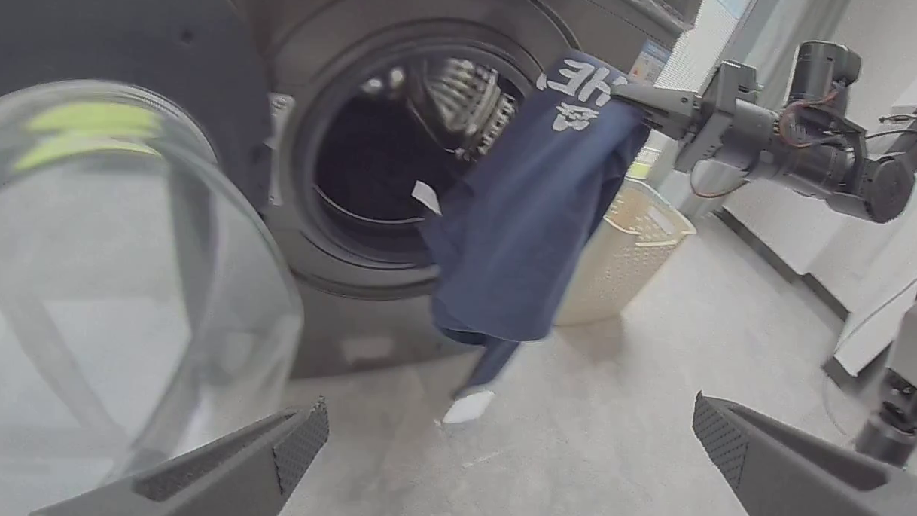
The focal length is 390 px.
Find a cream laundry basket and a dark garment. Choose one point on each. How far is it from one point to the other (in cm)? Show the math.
Cream laundry basket: at (610, 279), depth ~ 95.2 cm
Dark garment: at (510, 235), depth ~ 31.5 cm
Difference across the image ~ 30.7 cm
Depth difference = 95.2 - 31.5 = 63.7 cm
Distance = sqrt(difference across the image**2 + depth difference**2) = sqrt(30.7**2 + 63.7**2) = 70.7 cm
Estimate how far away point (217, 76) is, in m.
0.204
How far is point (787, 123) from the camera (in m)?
0.266
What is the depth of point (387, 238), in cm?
55.8
